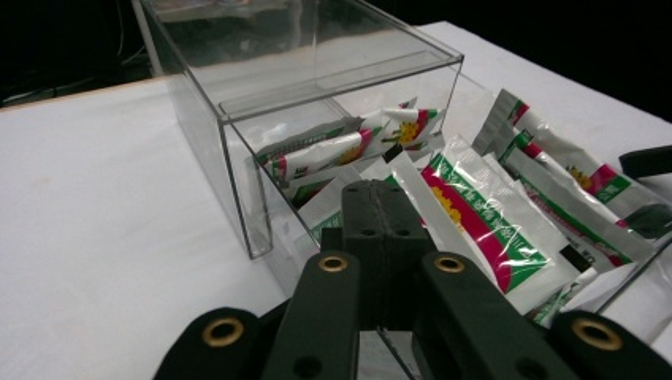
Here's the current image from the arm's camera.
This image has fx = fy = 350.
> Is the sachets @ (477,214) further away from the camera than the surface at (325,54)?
no
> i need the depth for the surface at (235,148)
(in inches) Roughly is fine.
Approximately 6 inches.
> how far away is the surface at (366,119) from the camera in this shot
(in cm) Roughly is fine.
Roughly 20 centimeters from the viewpoint.
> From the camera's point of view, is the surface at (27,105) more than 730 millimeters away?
no
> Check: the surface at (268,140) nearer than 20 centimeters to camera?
yes
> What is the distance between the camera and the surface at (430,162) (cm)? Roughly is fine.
The surface at (430,162) sits about 14 centimeters away.
